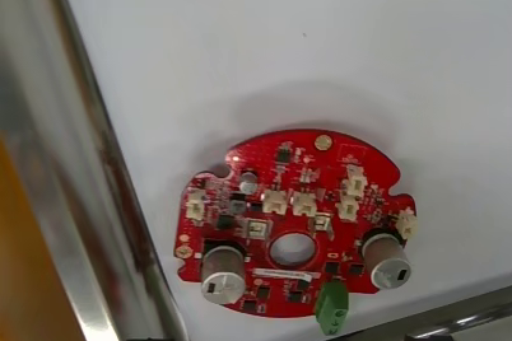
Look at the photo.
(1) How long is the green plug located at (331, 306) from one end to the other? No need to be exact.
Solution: 21 mm
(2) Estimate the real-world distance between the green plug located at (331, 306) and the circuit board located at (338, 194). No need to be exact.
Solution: 49 mm
